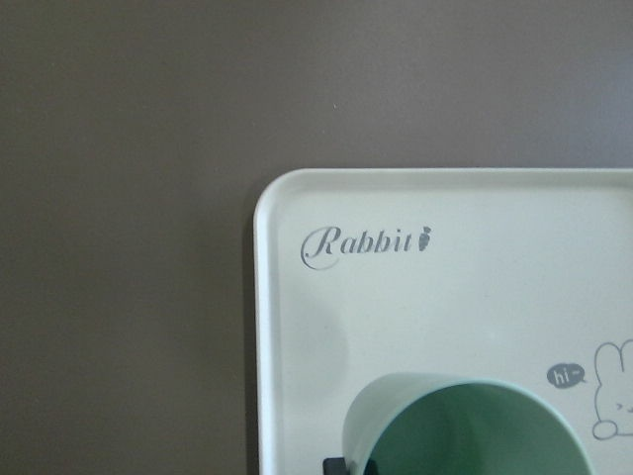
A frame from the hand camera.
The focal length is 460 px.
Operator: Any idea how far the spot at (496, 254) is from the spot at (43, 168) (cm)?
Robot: Roughly 28.9 centimetres in a straight line.
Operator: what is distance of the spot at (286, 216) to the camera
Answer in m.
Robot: Roughly 0.289 metres from the viewpoint.
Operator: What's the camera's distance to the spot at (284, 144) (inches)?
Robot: Roughly 11.8 inches from the viewpoint.
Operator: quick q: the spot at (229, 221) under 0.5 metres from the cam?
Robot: yep
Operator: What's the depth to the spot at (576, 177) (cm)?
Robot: It's roughly 32.9 centimetres from the lens.
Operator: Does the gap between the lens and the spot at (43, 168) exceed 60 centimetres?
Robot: nope
